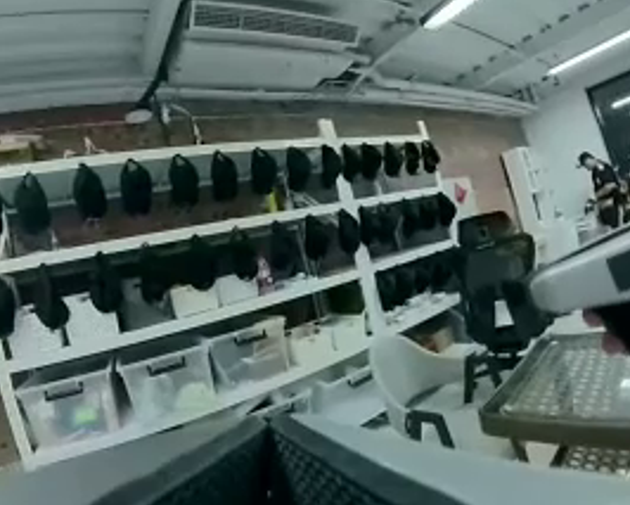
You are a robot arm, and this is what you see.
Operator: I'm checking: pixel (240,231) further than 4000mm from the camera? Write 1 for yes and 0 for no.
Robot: 0
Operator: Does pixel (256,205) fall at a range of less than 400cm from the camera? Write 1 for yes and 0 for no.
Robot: 1
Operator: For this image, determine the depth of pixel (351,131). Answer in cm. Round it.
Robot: Roughly 306cm from the viewpoint.
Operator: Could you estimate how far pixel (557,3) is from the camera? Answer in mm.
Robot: Its depth is about 2653mm.
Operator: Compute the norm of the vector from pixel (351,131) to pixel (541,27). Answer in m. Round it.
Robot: ~2.41m
